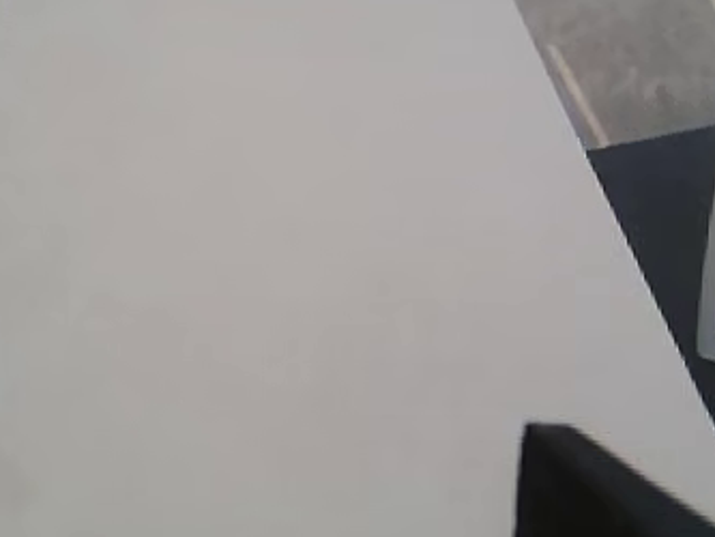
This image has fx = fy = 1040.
The point at column 613, row 516 or the point at column 679, row 112, farther from camera?
[a] the point at column 679, row 112
[b] the point at column 613, row 516
a
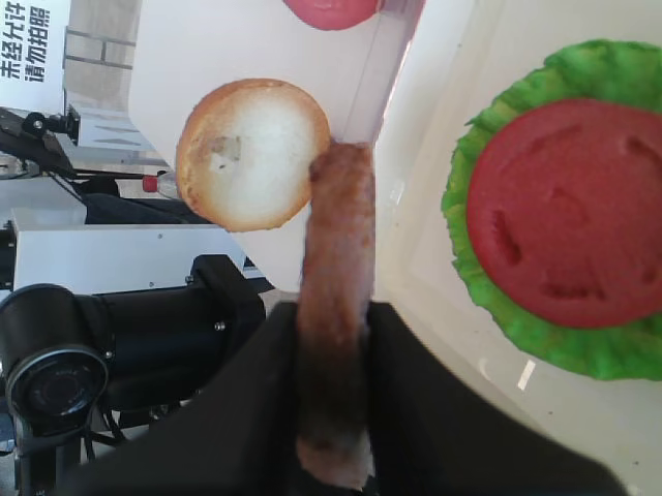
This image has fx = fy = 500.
The point at column 274, row 367 or the point at column 53, row 230, farther from camera?
[a] the point at column 274, row 367
[b] the point at column 53, row 230
b
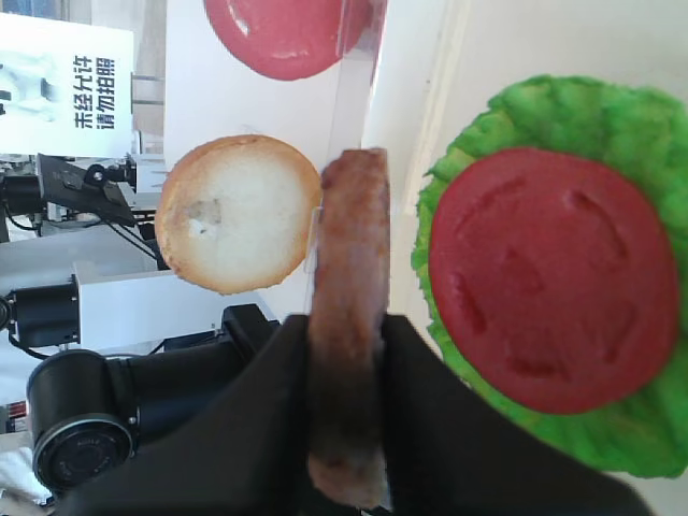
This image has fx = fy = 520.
The point at column 392, row 370 or the point at column 209, row 37, farther from camera?
[a] the point at column 209, row 37
[b] the point at column 392, row 370
a
